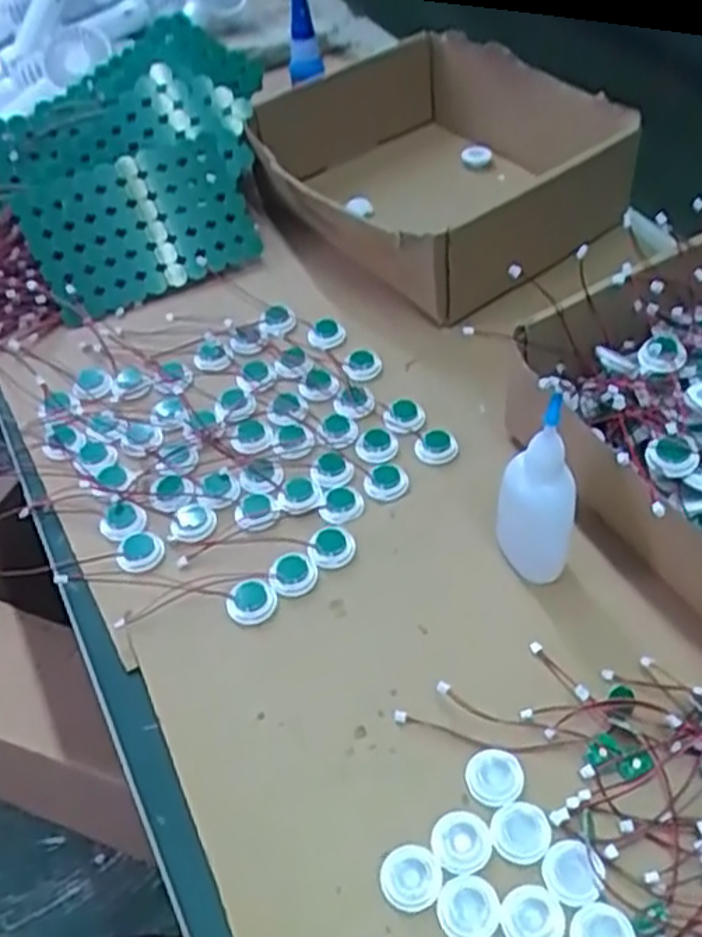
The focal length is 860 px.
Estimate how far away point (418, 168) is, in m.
0.563
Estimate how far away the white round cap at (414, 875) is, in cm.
32.5
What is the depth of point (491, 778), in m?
0.347
